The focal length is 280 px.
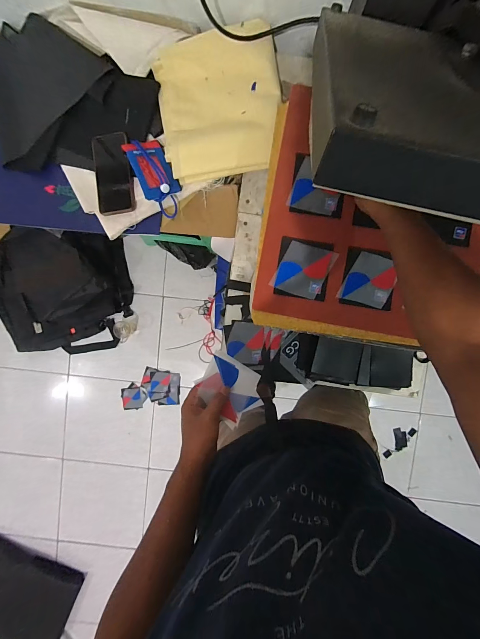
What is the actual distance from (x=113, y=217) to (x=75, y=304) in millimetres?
701

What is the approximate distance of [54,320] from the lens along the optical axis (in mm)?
1174

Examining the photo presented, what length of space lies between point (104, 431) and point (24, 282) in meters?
0.735

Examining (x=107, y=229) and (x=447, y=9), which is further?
(x=107, y=229)

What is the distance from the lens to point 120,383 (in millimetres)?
1284

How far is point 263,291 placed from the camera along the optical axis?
49.3cm

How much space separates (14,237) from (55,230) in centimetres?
68.5

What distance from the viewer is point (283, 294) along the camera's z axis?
491 millimetres

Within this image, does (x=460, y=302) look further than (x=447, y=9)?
No

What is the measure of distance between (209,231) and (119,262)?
27.51 inches

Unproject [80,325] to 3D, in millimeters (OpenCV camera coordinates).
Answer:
(-696, 27, 1239)

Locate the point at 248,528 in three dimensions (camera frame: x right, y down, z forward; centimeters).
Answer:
(0.8, 21.2, 28.7)

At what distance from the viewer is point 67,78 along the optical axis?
2.066 feet

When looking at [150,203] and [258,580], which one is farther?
[150,203]

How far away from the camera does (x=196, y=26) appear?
22.99 inches

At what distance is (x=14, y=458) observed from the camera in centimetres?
135.3

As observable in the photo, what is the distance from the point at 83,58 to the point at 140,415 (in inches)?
48.31

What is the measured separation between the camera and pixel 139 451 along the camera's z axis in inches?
52.03

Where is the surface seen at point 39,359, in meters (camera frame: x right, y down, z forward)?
(-0.930, 0.185, 1.316)

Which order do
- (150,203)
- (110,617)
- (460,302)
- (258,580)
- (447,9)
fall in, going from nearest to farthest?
(258,580) → (460,302) → (110,617) → (447,9) → (150,203)

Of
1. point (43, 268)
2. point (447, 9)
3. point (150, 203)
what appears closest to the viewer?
point (447, 9)

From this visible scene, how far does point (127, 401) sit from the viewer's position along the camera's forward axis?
50.62 inches

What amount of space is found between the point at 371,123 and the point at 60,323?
52.19 inches
